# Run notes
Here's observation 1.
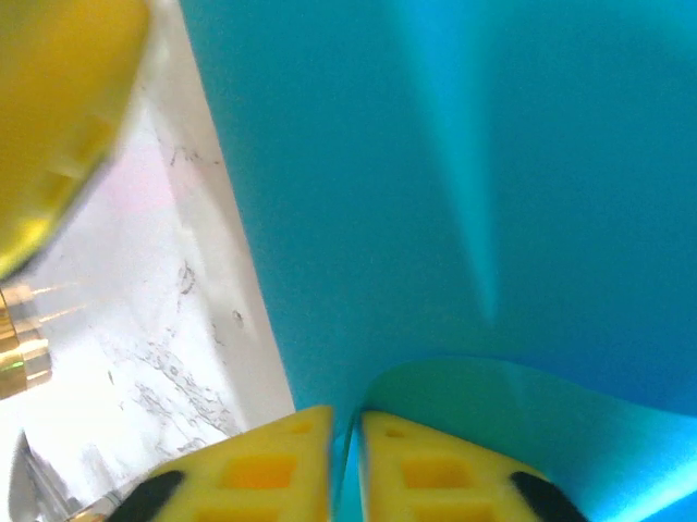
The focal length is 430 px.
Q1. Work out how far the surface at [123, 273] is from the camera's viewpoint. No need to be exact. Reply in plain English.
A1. Somewhere near 16 cm.

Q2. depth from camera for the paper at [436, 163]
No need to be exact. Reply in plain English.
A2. Close to 7 cm.

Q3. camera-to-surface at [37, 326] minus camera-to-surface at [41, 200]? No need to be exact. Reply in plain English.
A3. The surface at [37, 326] is 22 cm farther back.

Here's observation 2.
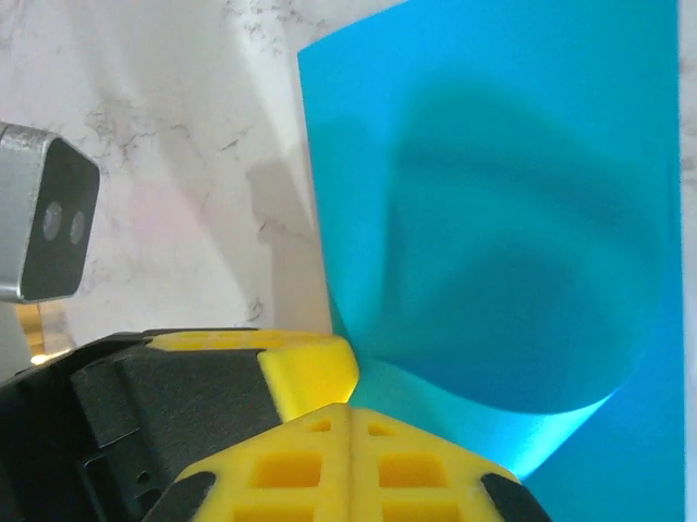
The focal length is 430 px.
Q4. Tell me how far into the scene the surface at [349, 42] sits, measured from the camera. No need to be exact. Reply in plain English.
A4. It's about 13 cm away.

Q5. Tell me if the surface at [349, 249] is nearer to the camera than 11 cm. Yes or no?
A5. No.

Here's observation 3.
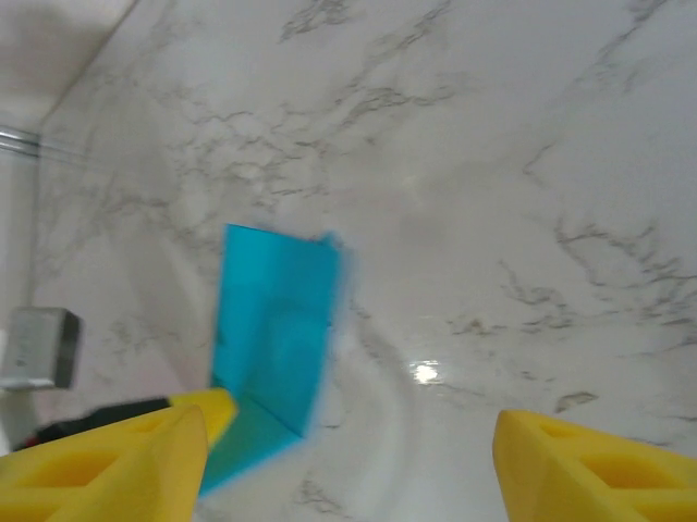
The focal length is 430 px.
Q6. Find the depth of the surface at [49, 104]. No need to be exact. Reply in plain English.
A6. Roughly 61 cm.

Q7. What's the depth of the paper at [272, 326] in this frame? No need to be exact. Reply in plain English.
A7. 26 cm.

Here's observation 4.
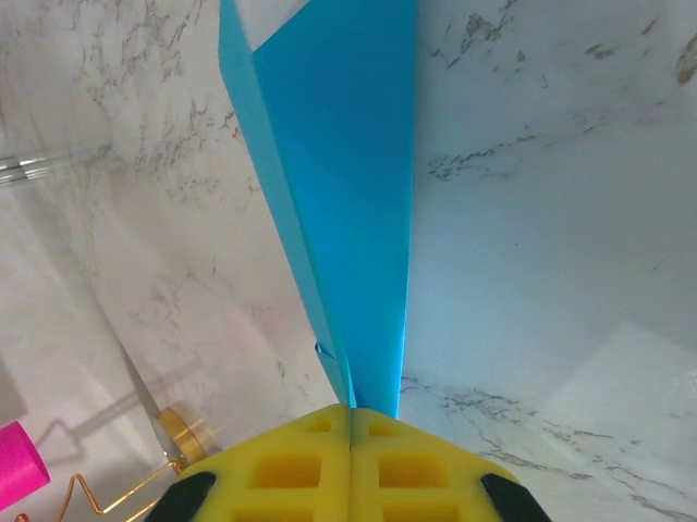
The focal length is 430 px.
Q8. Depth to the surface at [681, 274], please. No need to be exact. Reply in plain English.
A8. Estimated at 9 cm.

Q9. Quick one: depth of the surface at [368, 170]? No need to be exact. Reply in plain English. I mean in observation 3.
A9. 22 cm from the camera.

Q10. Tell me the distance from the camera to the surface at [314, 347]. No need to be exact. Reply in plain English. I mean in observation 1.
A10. The depth is 10 cm.

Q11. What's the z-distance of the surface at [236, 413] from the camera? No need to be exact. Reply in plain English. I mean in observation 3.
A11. About 27 cm from the camera.

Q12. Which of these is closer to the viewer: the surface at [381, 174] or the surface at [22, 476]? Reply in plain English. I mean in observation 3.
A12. It's the surface at [22, 476].

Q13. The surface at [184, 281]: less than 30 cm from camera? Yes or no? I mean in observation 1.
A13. Yes.

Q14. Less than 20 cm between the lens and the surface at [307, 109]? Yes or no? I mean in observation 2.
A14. Yes.

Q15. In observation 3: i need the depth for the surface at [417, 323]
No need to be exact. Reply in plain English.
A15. The depth is 19 cm.

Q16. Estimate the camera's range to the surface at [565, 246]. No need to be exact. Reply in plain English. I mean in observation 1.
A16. The depth is 6 cm.

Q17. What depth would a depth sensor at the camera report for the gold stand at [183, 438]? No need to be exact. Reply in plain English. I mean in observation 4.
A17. Looks like 50 cm.

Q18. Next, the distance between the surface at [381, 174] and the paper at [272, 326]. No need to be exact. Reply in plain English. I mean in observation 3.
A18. approx 11 cm

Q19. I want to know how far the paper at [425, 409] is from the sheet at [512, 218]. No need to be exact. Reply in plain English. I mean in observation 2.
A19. Close to 6 cm.

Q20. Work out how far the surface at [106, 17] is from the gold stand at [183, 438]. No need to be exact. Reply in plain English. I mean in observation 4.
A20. Best guess: 44 cm.

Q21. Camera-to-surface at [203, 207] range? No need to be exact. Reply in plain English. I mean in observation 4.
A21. Around 23 cm.

